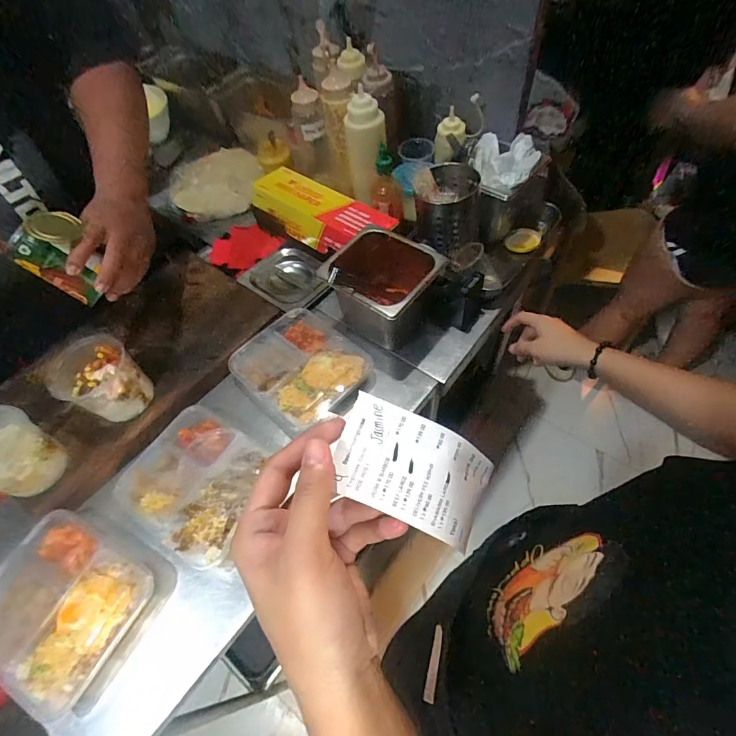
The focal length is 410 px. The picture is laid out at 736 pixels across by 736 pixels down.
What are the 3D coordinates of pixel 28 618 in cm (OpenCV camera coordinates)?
(-45.8, 33.8, 54.6)

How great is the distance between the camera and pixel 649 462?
4.288ft

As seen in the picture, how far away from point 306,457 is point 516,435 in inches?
57.23

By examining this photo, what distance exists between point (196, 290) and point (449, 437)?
0.731 m

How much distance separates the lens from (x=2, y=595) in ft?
1.824

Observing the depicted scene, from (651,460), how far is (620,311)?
498 mm

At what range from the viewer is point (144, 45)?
1.041 m

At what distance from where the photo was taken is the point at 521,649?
26.7 cm

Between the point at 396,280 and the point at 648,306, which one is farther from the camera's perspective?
the point at 648,306

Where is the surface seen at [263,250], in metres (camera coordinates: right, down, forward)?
(-0.250, -0.279, 0.982)

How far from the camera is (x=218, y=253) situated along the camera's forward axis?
3.247ft

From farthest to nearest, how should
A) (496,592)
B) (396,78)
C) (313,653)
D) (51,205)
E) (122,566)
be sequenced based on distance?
(396,78) > (51,205) > (122,566) > (496,592) > (313,653)

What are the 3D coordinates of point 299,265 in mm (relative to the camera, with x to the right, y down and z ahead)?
(-147, -217, 877)

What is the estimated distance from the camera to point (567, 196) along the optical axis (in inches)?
35.66

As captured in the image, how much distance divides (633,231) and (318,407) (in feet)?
3.435

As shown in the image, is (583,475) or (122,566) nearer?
(122,566)

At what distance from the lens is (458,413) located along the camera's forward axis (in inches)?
61.05

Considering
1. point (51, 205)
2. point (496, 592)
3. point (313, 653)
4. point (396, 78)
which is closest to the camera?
point (313, 653)

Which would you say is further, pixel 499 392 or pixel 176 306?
pixel 499 392

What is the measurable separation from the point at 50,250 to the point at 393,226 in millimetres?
551

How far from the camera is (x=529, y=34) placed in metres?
0.713

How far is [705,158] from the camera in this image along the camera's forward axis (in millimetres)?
931

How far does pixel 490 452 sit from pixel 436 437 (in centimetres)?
144.4
